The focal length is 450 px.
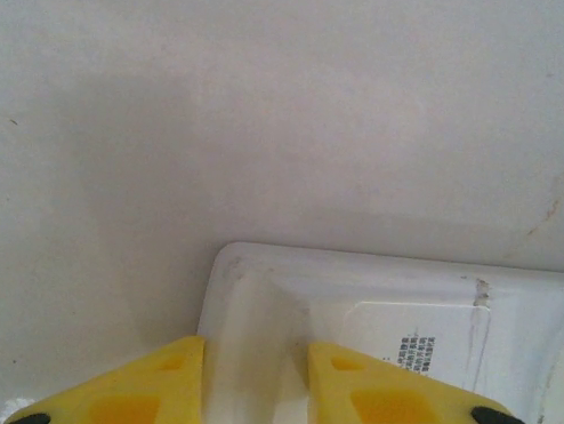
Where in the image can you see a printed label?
(401, 318)

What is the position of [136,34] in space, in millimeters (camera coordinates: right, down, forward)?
(-29, -35, 87)

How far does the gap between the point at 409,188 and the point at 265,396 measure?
0.200 ft

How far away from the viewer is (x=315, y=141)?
0.105 m

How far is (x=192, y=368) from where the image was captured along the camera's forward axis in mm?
78

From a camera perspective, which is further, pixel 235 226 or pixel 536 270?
pixel 536 270

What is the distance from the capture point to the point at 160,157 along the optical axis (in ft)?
0.305

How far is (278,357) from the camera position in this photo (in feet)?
0.307

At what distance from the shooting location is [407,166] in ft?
0.376

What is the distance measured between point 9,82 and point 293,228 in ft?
0.219

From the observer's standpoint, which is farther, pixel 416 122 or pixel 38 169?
pixel 416 122

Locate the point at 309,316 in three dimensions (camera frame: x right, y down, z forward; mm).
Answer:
(6, 21, 94)

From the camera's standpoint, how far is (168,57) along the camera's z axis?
0.090 metres

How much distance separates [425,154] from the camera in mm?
116

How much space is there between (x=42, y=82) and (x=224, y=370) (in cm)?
6.7

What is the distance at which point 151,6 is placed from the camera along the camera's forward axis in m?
0.087

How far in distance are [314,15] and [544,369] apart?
10.6 cm

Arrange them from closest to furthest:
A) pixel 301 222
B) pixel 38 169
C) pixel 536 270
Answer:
1. pixel 38 169
2. pixel 301 222
3. pixel 536 270
